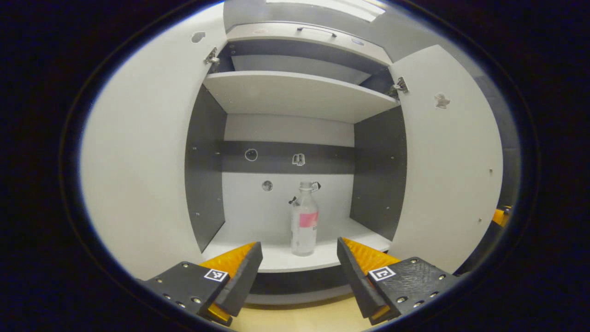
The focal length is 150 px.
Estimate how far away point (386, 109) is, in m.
0.37
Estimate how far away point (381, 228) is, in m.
0.37
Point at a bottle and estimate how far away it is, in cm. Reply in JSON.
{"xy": [304, 205], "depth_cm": 30.5}
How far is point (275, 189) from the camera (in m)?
0.50
